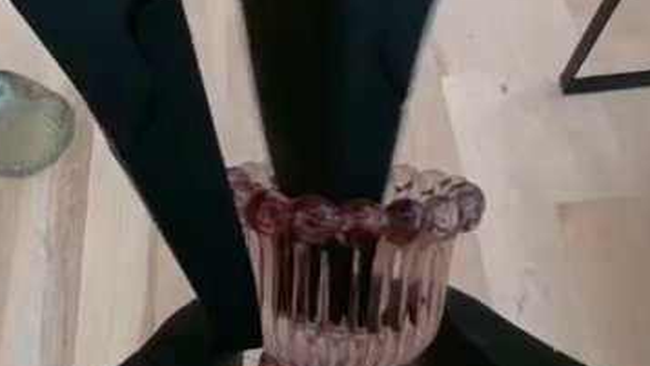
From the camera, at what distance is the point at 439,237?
0.08m

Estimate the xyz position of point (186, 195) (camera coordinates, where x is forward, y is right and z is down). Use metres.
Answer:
(0.068, -0.016, 0.002)

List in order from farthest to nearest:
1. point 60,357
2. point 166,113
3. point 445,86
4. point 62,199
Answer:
point 445,86 > point 62,199 > point 60,357 > point 166,113

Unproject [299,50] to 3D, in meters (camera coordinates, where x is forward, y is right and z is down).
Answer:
(0.069, -0.003, -0.015)

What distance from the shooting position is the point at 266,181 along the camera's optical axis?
80 mm

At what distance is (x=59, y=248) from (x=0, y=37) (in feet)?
0.59

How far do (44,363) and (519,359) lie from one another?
0.30 m

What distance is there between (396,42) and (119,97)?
0.03m

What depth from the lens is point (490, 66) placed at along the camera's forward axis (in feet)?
1.28

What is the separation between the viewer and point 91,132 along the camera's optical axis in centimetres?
37.3

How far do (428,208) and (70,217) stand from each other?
0.32m

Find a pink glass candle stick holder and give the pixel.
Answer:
(345, 323)

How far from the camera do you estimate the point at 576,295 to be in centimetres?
32.3

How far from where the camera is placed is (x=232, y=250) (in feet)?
0.24

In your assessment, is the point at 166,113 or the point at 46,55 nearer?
the point at 166,113

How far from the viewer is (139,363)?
68mm

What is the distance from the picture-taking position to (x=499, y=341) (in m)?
0.08

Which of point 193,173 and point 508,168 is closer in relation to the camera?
point 193,173
